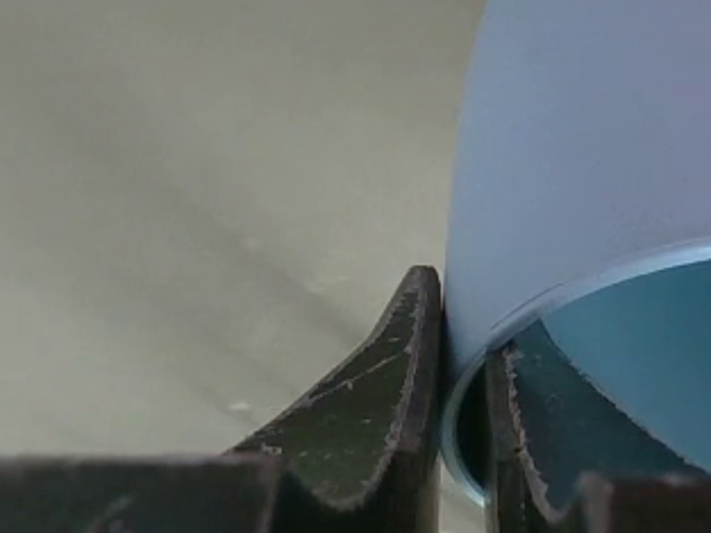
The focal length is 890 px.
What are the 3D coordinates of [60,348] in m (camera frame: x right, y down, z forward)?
(-0.093, 0.025, 0.305)

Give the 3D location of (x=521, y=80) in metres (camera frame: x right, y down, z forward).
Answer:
(0.026, -0.029, 0.134)

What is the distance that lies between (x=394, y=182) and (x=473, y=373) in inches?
6.13

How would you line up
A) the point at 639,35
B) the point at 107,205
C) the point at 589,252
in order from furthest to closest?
1. the point at 107,205
2. the point at 639,35
3. the point at 589,252

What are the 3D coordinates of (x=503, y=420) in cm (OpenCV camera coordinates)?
(1.4, 1.5, 8.6)

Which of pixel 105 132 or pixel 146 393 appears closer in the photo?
pixel 105 132

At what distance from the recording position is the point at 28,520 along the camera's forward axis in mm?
35

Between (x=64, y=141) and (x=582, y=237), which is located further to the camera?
(x=64, y=141)

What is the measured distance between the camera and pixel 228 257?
10.77 inches

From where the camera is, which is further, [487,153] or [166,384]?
[166,384]

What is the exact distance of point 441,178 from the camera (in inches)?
9.71

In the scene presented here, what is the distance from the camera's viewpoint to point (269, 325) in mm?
286

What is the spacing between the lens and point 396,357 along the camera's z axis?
0.103m

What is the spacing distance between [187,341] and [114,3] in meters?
0.110

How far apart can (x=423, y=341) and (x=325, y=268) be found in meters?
0.162

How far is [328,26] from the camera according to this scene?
226mm

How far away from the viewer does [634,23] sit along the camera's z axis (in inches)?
5.04

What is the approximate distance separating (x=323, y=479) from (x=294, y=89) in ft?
0.592

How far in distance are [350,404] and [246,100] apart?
0.164 metres

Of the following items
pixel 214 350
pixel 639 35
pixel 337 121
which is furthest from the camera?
pixel 214 350

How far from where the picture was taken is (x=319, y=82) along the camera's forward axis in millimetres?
236

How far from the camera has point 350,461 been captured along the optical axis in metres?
0.076
